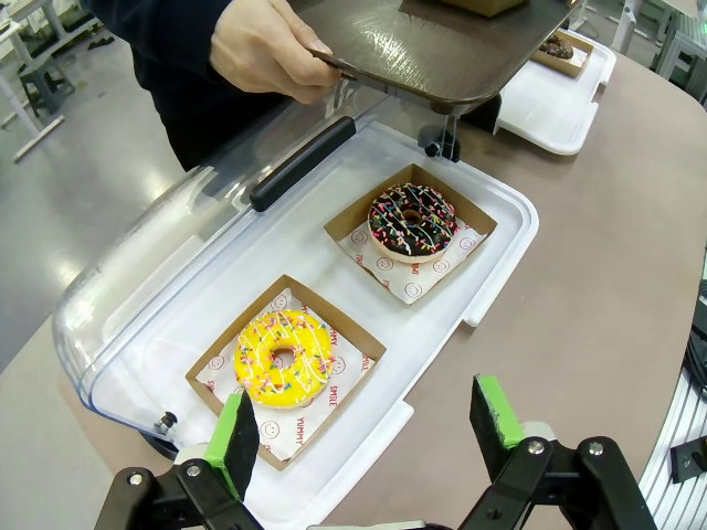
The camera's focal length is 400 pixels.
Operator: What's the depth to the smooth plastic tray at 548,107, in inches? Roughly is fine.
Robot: Roughly 22 in.
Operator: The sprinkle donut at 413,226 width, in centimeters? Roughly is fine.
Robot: Close to 9 cm.
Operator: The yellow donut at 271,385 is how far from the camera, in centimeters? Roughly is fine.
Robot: Depth: 34 cm.
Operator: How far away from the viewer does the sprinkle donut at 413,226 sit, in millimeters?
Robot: Close to 409 mm.
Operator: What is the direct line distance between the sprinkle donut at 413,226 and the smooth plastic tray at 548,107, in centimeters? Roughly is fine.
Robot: They're about 37 cm apart.
